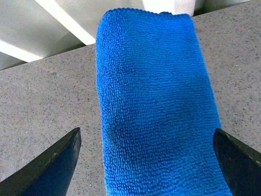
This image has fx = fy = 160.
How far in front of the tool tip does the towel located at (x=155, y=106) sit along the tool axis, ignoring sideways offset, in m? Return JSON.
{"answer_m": 0.024}

